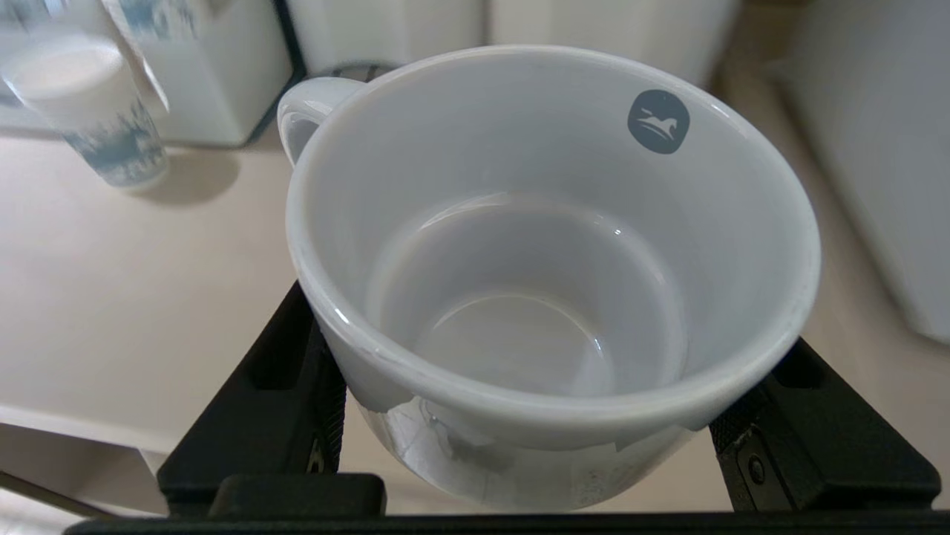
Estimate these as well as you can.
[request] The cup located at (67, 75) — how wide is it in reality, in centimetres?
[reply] Around 6.5 cm across.
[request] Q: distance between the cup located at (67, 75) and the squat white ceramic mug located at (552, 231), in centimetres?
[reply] They're about 41.6 cm apart.
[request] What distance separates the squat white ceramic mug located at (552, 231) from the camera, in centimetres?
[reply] It's 13.6 cm away.
